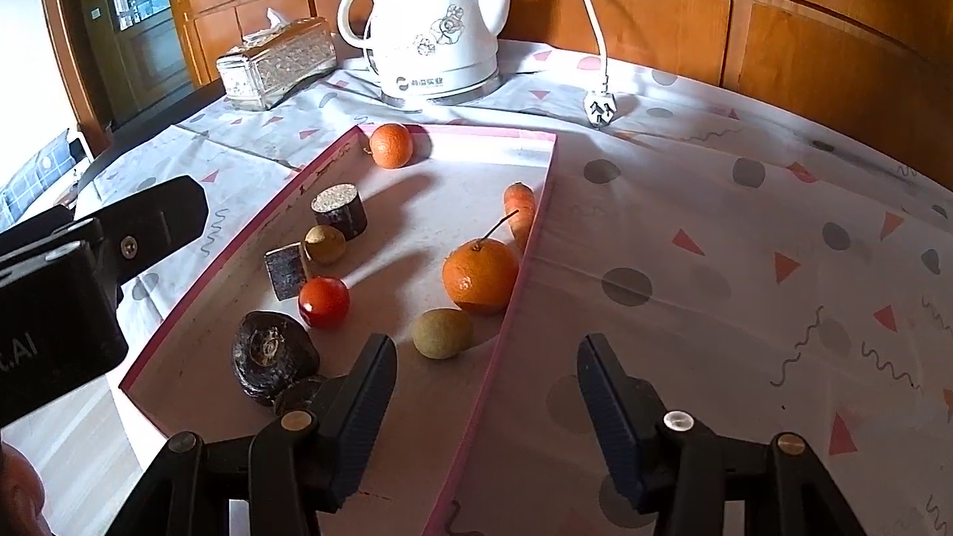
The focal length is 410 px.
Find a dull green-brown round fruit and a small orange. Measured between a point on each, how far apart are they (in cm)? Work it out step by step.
Dull green-brown round fruit: at (442, 333), depth ≈ 18.5 cm
Small orange: at (392, 145), depth ≈ 32.0 cm
Gap across the image ≈ 13.0 cm
Depth gap = 32.0 − 18.5 = 13.5 cm
Distance = √(gap across the image² + depth gap²) = √(13.0² + 13.5²) = 18.7 cm
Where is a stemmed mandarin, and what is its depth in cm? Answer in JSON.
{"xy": [480, 274], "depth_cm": 20.0}
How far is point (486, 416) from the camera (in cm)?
17.1
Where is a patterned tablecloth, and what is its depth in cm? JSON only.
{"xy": [759, 233], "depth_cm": 25.7}
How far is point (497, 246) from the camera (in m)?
0.21
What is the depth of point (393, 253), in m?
0.26
